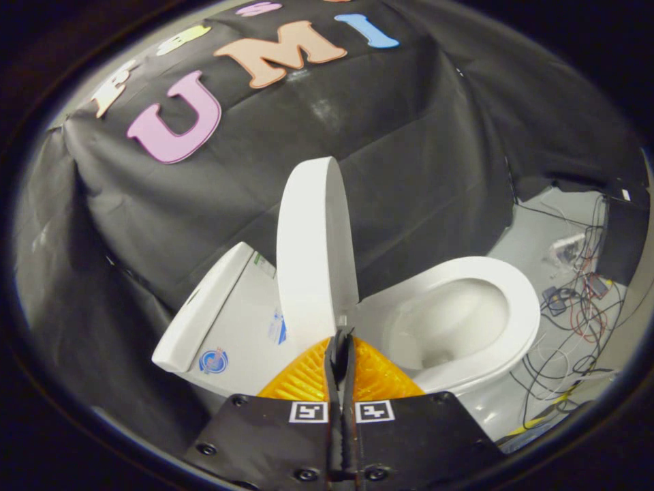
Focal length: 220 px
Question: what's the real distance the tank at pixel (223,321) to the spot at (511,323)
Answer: Around 45.0 cm

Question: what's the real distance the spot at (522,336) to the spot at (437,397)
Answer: Around 30.1 cm

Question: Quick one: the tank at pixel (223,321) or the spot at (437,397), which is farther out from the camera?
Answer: The tank at pixel (223,321)

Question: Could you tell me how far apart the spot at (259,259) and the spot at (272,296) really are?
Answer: Around 10.3 cm

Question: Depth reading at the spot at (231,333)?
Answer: Around 29.5 cm

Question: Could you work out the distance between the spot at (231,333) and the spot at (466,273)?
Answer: Around 44.3 cm

